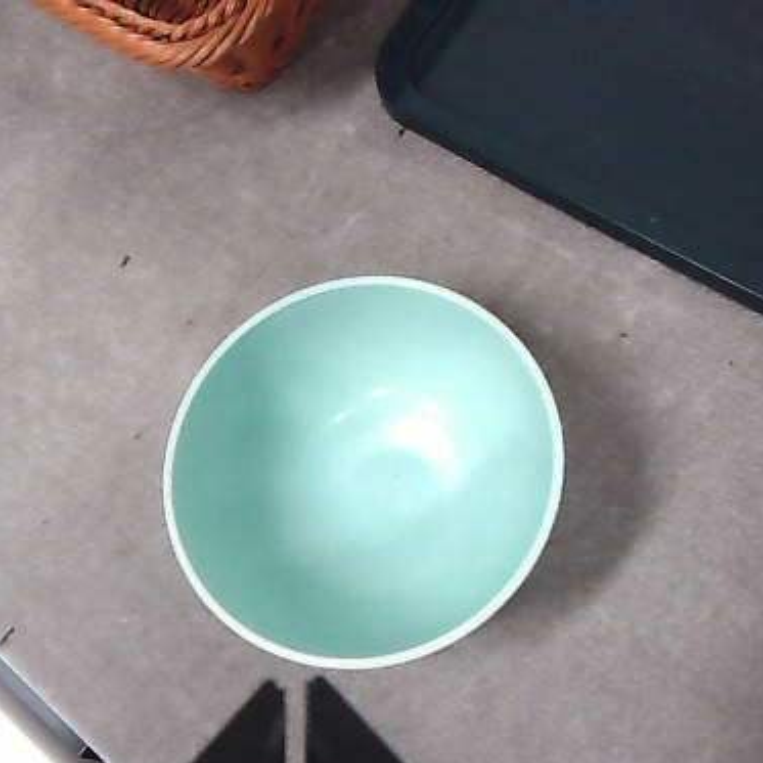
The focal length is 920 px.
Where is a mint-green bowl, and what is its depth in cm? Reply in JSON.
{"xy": [367, 451], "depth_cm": 33.2}
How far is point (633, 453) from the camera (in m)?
0.30
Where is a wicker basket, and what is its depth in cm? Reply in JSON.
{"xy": [236, 41], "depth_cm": 32.3}
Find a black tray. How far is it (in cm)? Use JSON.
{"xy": [739, 138], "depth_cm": 31.6}
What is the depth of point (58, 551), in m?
0.36
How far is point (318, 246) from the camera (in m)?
0.36
